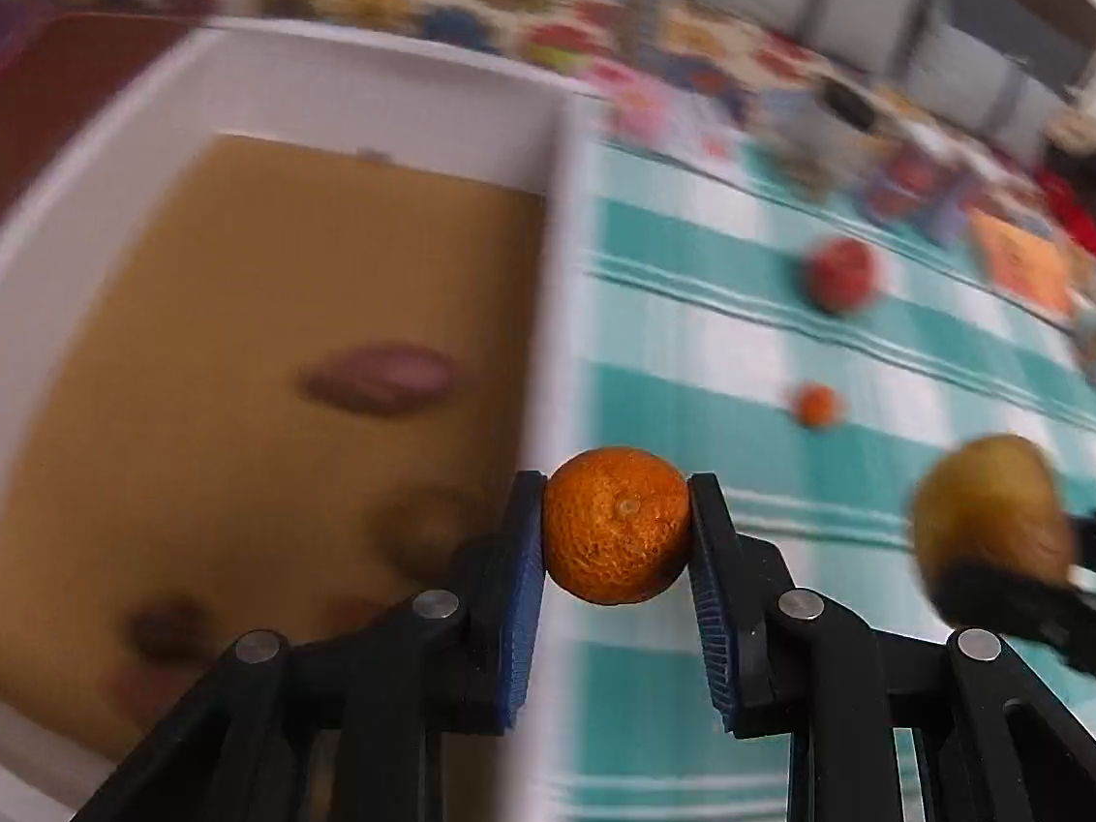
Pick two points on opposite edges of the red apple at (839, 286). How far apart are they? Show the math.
True size ~ 6.7 cm
Opposite edges: (835, 237), (842, 317)
Apparent size = sqrt((842 - 835)**2 + (317 - 237)**2) = 80 px
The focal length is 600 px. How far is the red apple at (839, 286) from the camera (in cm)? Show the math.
Depth = focal length * true size / apparent size = 600 * 6.7 / 80 = 50.2 cm
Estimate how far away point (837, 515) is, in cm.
37.0
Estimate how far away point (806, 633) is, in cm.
7.3
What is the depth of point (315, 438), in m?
0.289
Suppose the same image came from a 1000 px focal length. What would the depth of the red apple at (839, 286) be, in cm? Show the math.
Depth = focal length * true size / apparent size = 1000 * 6.7 / 80 = 83.8 cm
